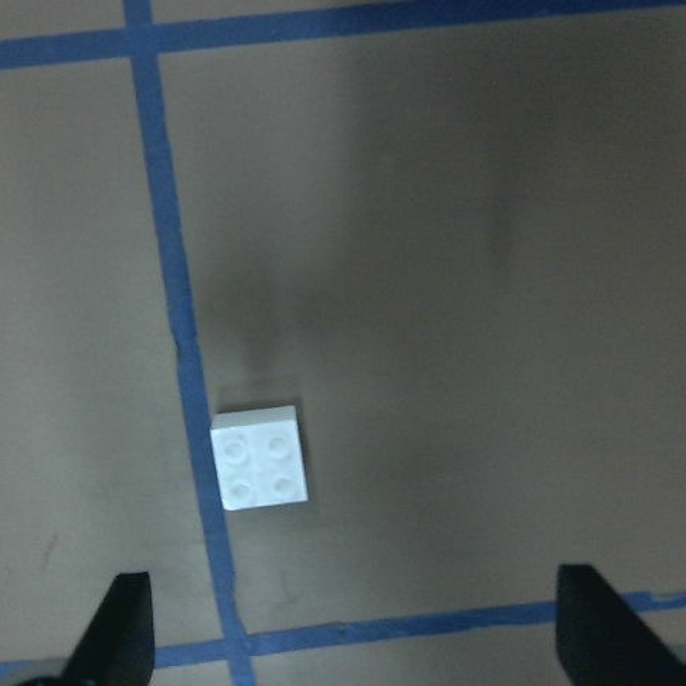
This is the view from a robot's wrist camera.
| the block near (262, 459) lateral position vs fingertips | Left by 26 millimetres |
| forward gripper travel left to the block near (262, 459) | 85 millimetres |
